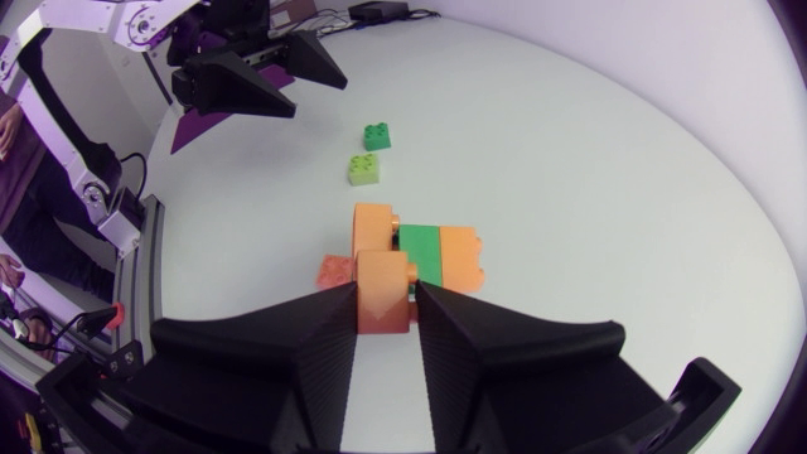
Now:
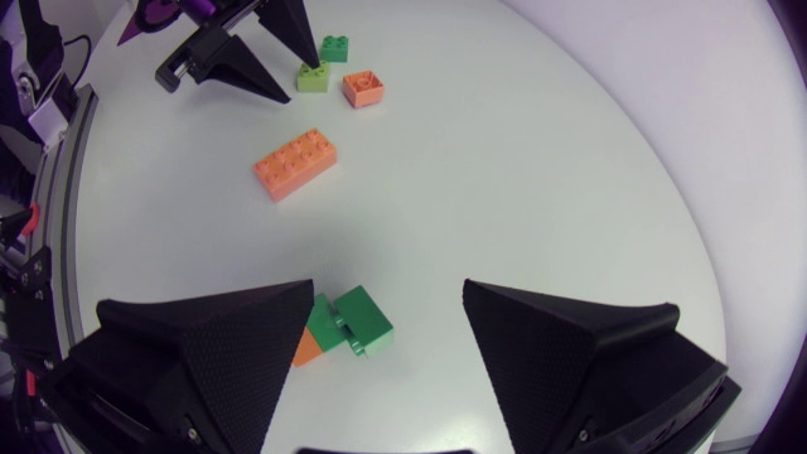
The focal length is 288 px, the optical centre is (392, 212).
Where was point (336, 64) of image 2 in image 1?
[381, 152]
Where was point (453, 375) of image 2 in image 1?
hidden
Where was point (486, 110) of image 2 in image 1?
[528, 161]
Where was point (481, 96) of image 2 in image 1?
[521, 148]
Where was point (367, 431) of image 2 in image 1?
out of view
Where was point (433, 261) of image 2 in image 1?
hidden
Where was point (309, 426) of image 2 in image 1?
out of view
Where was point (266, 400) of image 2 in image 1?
on the gripper
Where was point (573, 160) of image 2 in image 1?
[621, 184]
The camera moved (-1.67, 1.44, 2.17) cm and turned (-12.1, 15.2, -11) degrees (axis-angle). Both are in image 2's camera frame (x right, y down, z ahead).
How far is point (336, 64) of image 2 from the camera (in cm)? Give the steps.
Match in image 1: (381, 152)
Lens distortion: too large to triangulate
Estimated depth ≈ 30.2 cm
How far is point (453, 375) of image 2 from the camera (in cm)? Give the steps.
Match in image 1: hidden, so can't triangulate
Estimated depth ≈ 17.8 cm
